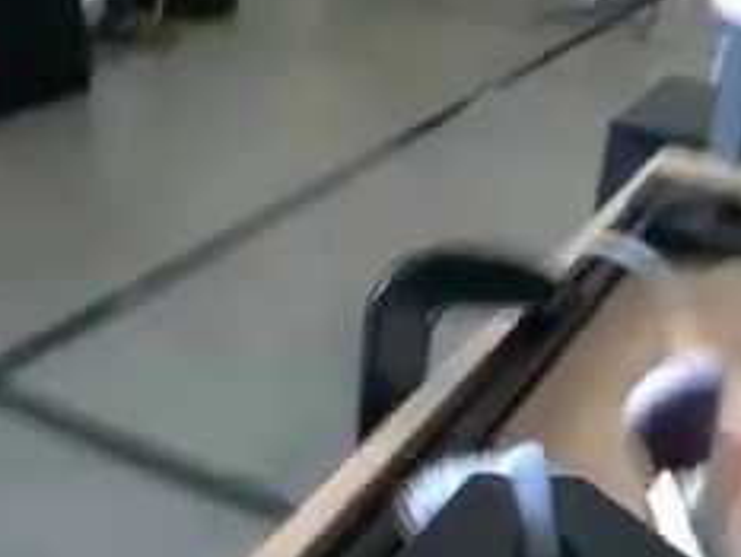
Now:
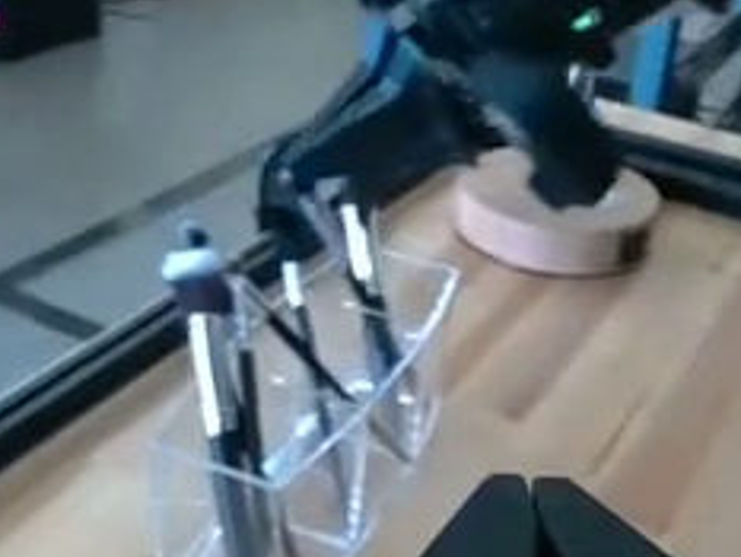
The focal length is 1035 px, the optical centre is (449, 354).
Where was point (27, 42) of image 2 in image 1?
[9, 103]
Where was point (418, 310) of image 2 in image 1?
out of view
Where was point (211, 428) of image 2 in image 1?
out of view
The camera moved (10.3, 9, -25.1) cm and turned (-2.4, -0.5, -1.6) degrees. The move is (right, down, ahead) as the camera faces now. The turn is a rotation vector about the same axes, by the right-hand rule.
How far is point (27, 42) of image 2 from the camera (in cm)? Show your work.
Match in image 1: (9, 103)
Lens distortion: small
With the camera's turn undone = (9, 103) rotated by (2.4, 0.5, 1.6) degrees = (23, 45)
Shift in x = 23 - 27 = -4 px, too small to triangulate
Depth ≈ 352.0 cm
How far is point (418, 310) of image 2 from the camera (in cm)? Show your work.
Match in image 1: out of view, so can't triangulate
Depth ≈ 62.0 cm
